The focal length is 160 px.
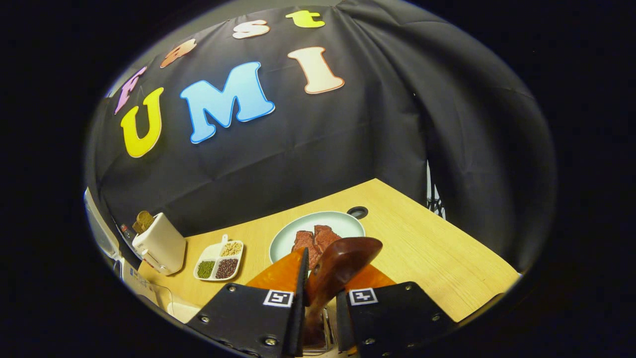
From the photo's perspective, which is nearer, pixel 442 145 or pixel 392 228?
pixel 392 228

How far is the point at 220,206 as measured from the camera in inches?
20.75

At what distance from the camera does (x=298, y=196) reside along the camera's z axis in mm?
587

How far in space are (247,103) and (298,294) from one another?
0.584m

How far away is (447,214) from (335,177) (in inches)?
22.03

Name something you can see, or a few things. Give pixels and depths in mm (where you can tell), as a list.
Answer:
- dark wooden spoon (348, 257): 69 mm
- wooden table (427, 248): 197 mm
- metal holder (327, 329)
- toaster (160, 244)

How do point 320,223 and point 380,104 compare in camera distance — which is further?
point 380,104

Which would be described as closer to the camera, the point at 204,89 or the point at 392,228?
the point at 392,228

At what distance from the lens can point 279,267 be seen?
0.330 ft

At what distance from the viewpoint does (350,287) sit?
7.6 cm

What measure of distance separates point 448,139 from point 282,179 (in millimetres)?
647

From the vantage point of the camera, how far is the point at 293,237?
332mm

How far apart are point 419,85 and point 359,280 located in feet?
2.266

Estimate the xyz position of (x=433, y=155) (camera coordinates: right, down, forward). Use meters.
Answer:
(0.482, -0.131, 0.541)

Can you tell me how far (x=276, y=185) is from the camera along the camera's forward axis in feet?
1.824

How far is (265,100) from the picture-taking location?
1.506 feet

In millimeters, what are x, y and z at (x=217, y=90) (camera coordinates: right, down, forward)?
(-374, -385, 401)

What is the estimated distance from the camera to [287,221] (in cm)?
40.8
